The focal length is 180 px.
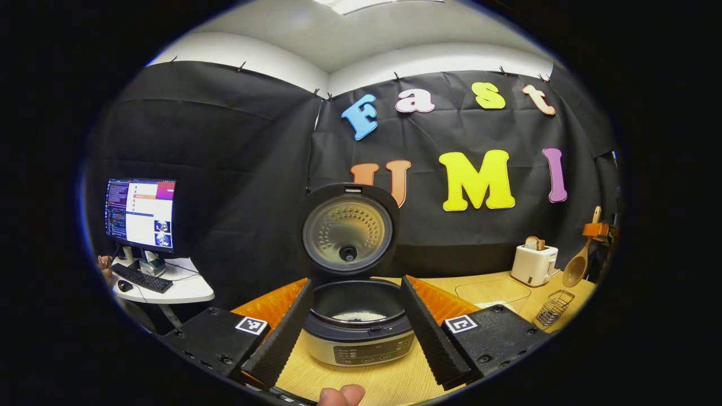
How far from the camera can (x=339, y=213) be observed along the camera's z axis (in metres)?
0.335

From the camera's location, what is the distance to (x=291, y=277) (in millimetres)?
862

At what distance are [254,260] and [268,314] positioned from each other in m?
0.849

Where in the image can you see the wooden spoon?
[576, 269]

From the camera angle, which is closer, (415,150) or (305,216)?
(305,216)

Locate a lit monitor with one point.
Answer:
[140,214]

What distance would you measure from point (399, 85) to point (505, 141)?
0.700 meters

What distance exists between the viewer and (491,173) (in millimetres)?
573

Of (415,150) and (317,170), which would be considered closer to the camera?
(415,150)

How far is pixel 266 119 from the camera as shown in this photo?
2.561ft

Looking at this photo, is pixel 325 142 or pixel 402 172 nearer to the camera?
pixel 402 172

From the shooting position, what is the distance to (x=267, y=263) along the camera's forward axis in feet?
2.579

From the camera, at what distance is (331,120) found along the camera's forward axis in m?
1.035

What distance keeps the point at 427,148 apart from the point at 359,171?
365 millimetres

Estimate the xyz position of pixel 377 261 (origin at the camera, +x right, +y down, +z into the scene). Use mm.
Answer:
(41, 145, 379)

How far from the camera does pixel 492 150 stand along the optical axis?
1.859 feet

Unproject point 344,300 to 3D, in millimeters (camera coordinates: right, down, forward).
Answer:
(-33, 249, 352)

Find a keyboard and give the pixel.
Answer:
(144, 278)

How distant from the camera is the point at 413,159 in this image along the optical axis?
2.550 ft

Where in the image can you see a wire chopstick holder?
[554,308]

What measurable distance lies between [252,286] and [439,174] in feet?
3.560

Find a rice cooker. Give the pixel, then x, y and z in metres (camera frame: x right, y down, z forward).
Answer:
[361, 332], at (0.003, 0.179, 0.166)
